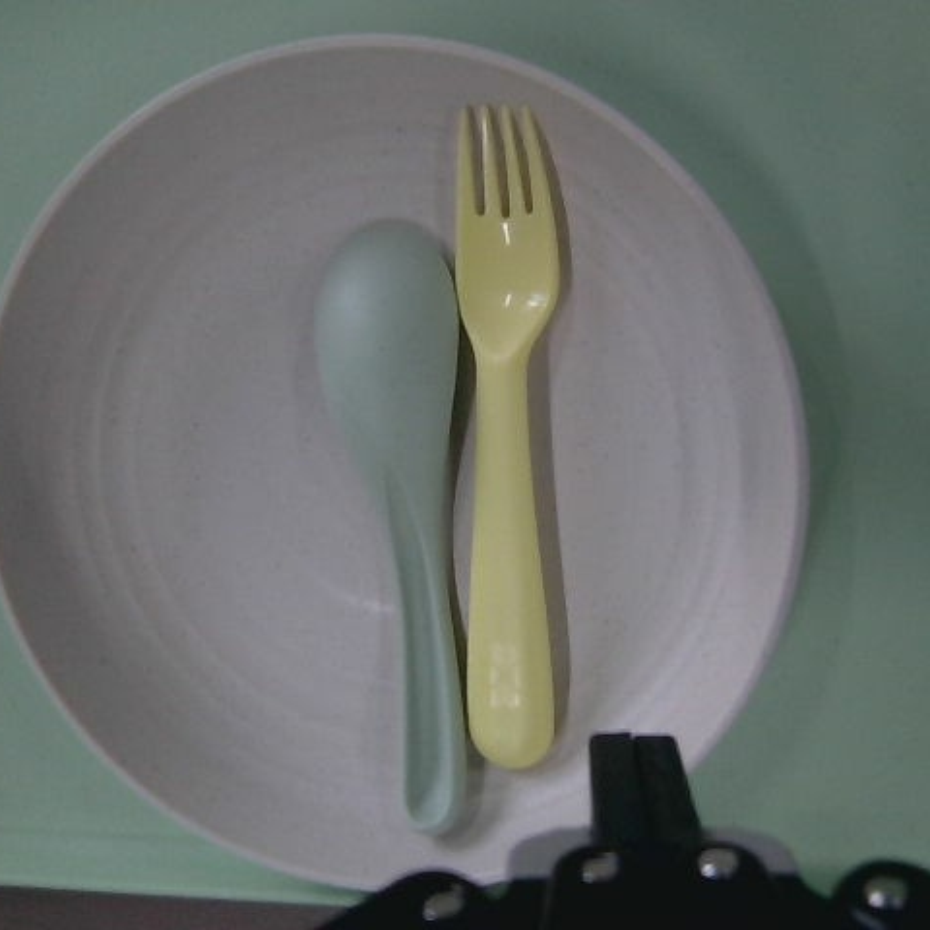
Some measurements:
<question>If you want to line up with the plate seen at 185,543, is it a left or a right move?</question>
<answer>left</answer>
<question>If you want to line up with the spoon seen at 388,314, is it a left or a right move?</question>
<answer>left</answer>
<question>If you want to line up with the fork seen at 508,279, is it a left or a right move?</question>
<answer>left</answer>
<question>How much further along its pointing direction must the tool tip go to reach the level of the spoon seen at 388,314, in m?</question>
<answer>0.059 m</answer>
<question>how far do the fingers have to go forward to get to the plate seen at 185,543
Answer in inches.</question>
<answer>3.2 in</answer>
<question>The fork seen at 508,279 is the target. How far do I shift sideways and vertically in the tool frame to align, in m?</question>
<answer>left: 0.026 m; up: 0.096 m</answer>
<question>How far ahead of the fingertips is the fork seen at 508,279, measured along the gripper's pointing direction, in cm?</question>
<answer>6.2 cm</answer>
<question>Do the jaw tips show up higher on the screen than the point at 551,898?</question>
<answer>yes</answer>
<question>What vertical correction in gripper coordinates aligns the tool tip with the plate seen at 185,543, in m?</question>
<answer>up: 0.029 m</answer>
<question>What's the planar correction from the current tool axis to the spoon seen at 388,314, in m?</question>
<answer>left: 0.054 m; up: 0.088 m</answer>
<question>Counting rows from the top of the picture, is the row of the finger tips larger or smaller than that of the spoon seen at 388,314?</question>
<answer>larger</answer>
